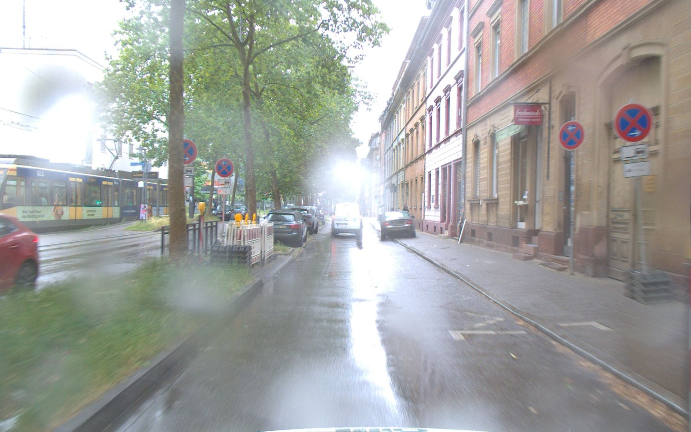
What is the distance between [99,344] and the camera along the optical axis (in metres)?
5.29

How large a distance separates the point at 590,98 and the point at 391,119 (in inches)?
2064

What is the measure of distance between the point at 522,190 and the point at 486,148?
3.88 metres

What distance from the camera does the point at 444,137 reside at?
2942cm

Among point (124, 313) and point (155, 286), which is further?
point (155, 286)

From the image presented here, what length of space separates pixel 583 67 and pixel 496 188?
8247 mm

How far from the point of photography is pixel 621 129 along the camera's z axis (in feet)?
29.6

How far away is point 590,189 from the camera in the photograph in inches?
470

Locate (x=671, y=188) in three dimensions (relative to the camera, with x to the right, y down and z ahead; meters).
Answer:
(5.05, -0.35, 9.15)

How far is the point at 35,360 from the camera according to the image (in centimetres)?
515

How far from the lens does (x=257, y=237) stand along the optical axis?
15.9 m

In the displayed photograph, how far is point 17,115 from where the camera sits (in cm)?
4787

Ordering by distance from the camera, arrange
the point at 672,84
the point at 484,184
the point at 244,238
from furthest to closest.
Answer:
1. the point at 484,184
2. the point at 244,238
3. the point at 672,84

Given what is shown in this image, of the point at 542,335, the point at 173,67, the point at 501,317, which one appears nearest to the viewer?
the point at 542,335

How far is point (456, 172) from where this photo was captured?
1068 inches

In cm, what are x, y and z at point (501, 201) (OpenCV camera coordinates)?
(495, -33, 1911)

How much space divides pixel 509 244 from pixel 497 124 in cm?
418

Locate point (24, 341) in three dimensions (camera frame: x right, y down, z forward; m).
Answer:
(-2.88, 1.08, 5.12)

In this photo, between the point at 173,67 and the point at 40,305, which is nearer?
the point at 40,305

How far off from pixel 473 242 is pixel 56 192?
20.6m

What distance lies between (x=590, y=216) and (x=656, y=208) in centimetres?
218

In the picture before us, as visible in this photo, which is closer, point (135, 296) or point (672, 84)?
point (135, 296)

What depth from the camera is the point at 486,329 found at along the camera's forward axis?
7692mm
